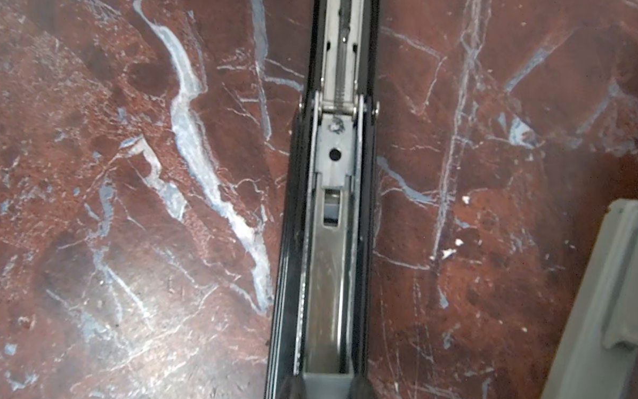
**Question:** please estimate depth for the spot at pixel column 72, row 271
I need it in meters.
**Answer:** Its depth is about 0.138 m.

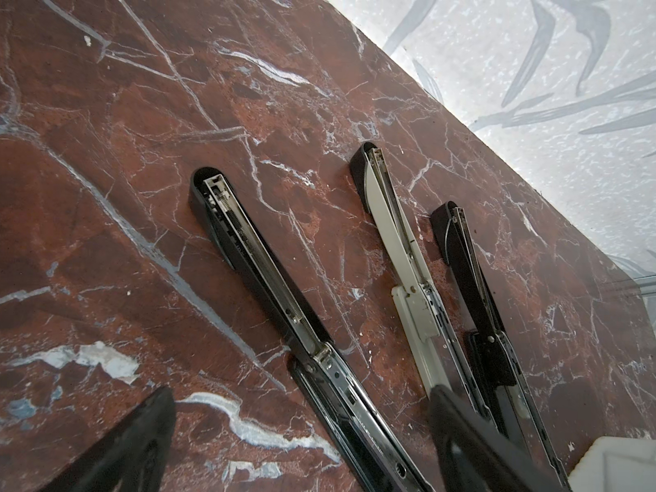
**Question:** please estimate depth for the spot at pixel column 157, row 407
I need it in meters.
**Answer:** Its depth is about 0.080 m.

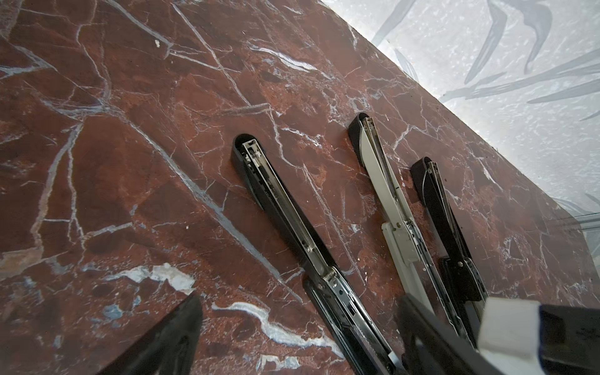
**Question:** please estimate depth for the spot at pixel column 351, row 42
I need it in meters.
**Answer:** Its depth is about 0.385 m.

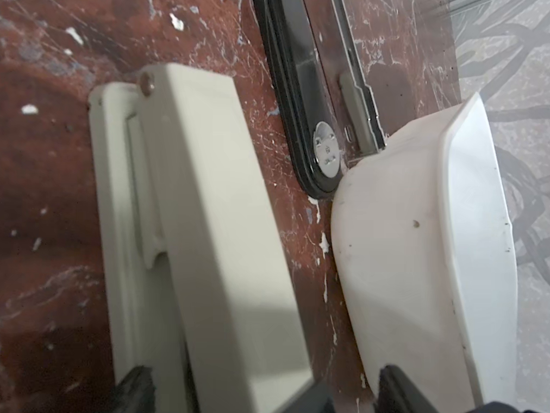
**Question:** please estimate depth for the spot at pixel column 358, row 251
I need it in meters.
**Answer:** Its depth is about 0.191 m.

